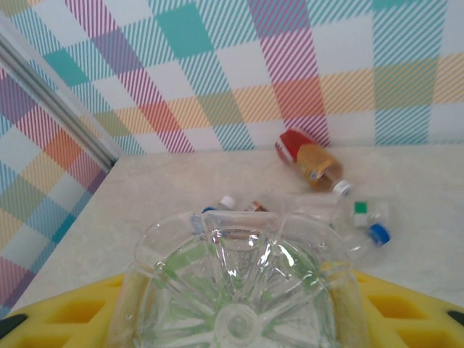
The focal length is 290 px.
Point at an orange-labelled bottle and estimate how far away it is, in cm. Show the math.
Position in the image: (321, 170)
Opposite edges: (303, 176), (328, 151)
Apparent size = √((328 − 303)² + (176 − 151)²) = 35 px
Actual size ≈ 6.3 cm
Distance from the camera = focal length × actual size / apparent size = 290 × 6.3 / 35 = 52.2 cm
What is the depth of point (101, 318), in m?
0.061
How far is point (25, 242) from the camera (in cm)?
71.7
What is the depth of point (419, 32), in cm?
40.7
